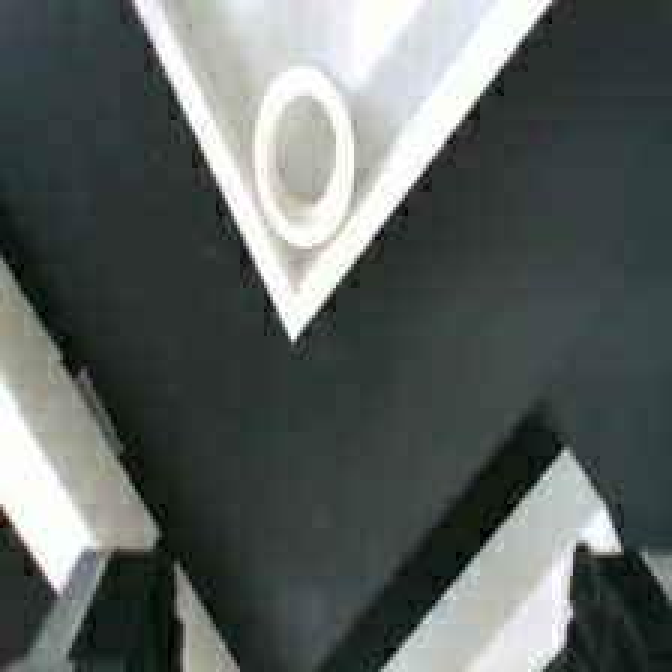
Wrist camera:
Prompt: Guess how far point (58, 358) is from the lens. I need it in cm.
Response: 19 cm

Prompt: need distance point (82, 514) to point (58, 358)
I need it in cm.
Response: 4 cm

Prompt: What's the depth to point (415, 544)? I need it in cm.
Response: 21 cm

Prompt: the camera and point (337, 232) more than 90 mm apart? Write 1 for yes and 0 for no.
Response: 1

